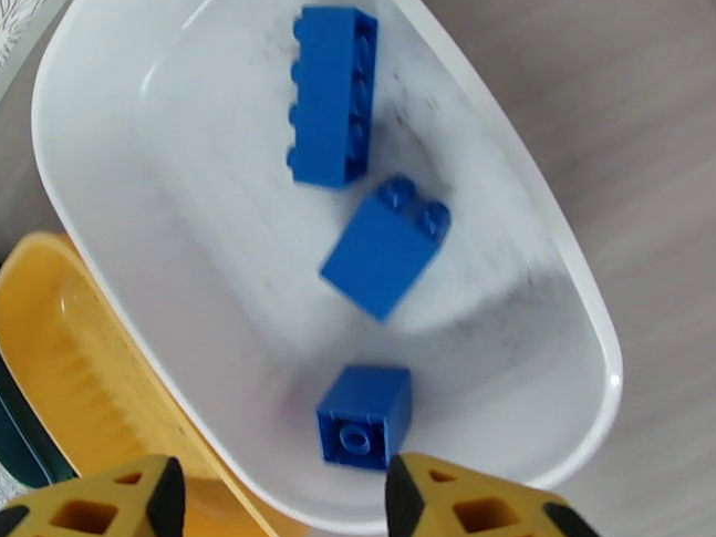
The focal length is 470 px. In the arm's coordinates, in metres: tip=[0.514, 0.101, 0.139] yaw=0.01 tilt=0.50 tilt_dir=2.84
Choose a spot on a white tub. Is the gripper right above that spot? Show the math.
White tub: at (185, 271)
Where the gripper would land: (427, 280)
Offset right in the image ≈ -0.106 m
Offset up in the image ≈ -0.005 m
Image right, in the arm's axes = (cos(yaw), sin(yaw)) = (cos(0.01), sin(0.01)) = (1.000, 0.010)
Image up, in the arm's axes = (-sin(yaw), cos(yaw)) = (-0.010, 1.000)
Move = offset right · image right + offset up · image up = -0.106 · (1.000, 0.010) + (-0.005) · (-0.010, 1.000) = (-0.106, -0.006) m
Goal = tip + move = (0.514, 0.101) + (-0.106, -0.006) = (0.408, 0.095) m
Length of the move = √((-0.106)² + (-0.006)²) = 0.106 m
Lined up (within 0.02 m)? 0.106 ≥ 0.02, so no
